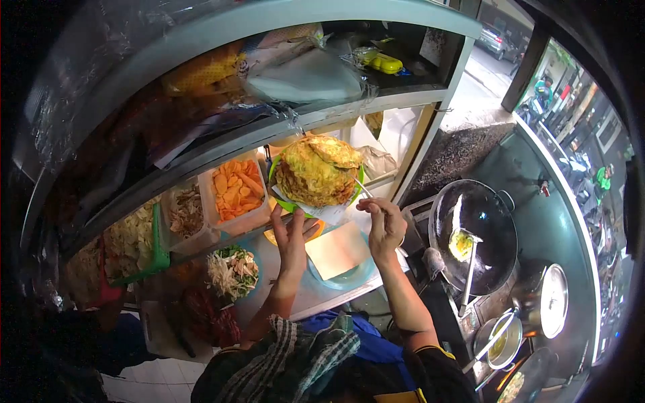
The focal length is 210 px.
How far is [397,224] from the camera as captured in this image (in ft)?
1.04

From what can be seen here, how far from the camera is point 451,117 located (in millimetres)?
521

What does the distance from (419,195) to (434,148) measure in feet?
1.10

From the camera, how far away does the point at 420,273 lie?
780 mm

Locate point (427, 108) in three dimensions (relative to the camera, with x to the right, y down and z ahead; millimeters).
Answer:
(172, -167, 287)

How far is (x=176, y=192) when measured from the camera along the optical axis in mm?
476

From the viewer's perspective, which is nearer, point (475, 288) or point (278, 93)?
point (278, 93)

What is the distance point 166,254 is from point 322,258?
0.47 metres

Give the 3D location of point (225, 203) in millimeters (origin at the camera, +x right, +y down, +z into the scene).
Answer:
(-230, -10, 438)

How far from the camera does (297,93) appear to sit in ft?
0.65

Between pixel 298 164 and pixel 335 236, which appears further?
pixel 335 236

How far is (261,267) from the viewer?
0.66 meters

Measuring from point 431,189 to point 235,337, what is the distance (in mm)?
966

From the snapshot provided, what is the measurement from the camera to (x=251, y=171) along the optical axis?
48.0 centimetres

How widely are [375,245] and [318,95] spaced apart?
0.856 ft

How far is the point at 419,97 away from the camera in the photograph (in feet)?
0.74

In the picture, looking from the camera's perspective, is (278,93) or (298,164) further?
(298,164)

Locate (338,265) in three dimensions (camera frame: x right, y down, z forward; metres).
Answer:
(0.043, 0.190, 0.665)

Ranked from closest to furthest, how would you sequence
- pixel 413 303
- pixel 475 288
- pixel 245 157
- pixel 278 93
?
pixel 278 93 < pixel 413 303 < pixel 245 157 < pixel 475 288

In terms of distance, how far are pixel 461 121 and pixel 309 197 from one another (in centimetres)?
54.7

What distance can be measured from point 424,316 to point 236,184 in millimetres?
510

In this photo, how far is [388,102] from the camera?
8.56 inches

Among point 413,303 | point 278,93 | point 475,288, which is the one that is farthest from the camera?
point 475,288
